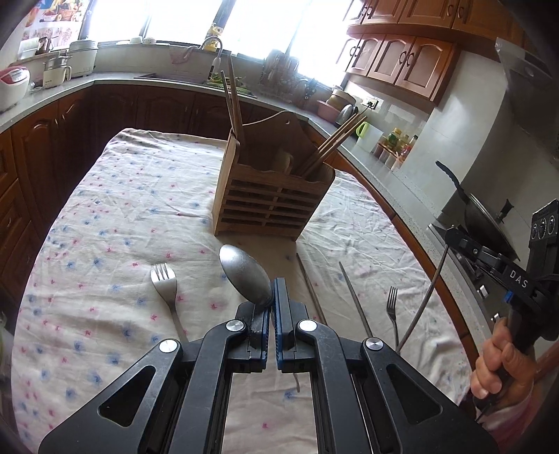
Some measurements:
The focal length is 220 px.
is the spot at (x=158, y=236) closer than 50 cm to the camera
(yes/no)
Yes.
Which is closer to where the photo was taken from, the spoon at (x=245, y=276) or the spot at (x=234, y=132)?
The spoon at (x=245, y=276).
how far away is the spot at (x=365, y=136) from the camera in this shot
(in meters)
Approx. 1.082 m.
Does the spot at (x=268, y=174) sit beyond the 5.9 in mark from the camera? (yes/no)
Yes.
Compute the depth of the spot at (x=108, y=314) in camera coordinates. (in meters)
Approx. 0.164 m.
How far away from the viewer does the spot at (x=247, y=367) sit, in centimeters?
Approx. 6.9 cm.
